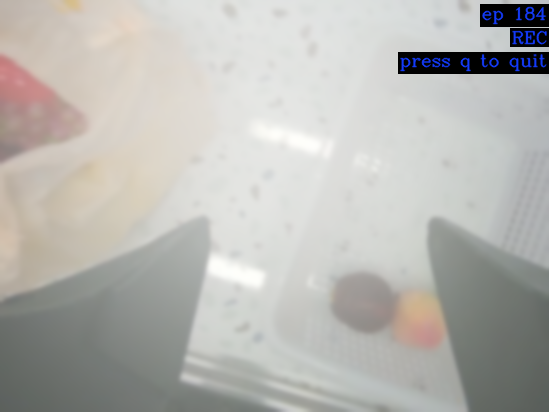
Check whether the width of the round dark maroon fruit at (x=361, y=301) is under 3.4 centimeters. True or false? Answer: False
